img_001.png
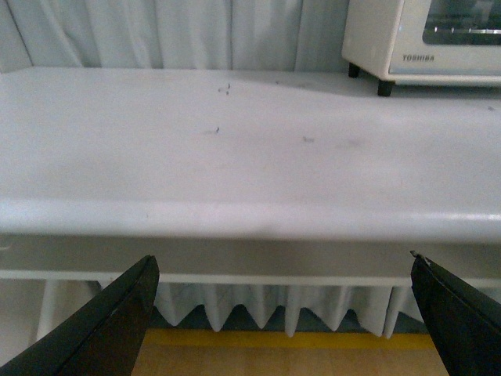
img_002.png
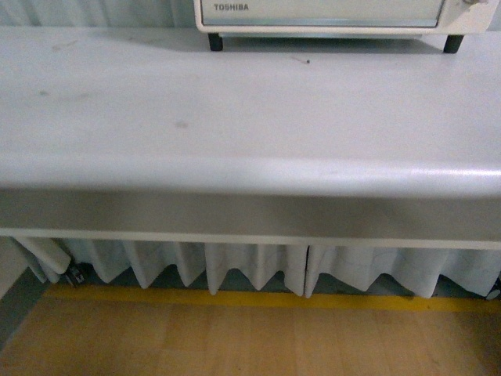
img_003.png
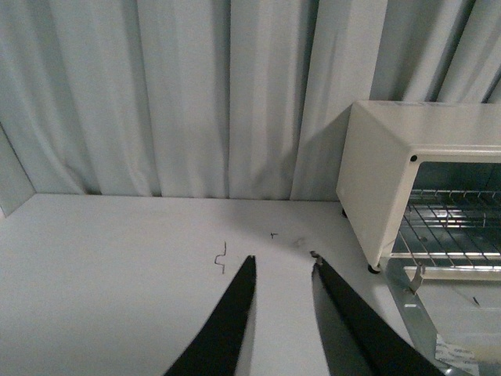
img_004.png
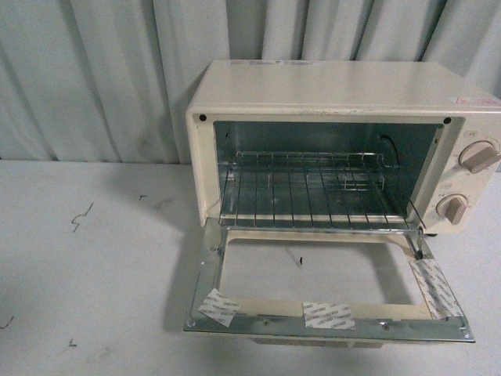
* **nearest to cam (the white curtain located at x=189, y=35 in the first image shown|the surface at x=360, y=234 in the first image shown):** the surface at x=360, y=234 in the first image shown
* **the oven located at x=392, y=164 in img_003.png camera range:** 36 centimeters
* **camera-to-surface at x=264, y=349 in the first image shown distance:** 88 centimeters
